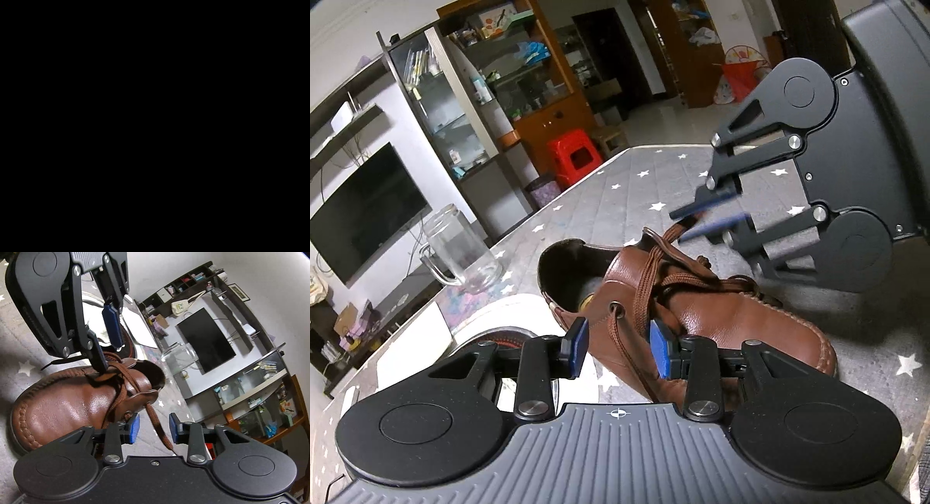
Taking pixel (x=416, y=265) as the closer one, how much farther is pixel (x=558, y=10) (metres)? Answer: 1.16 metres
what's the real distance the jug near (x=461, y=248) to pixel (x=573, y=181)
(in metres) Answer: 1.85 metres
Depth of pixel (x=675, y=39) from the viewer (metres)? Answer: 2.85 metres
How far away does the jug near (x=461, y=248) sit from the point where this was shot (metres)? Answer: 0.41 metres
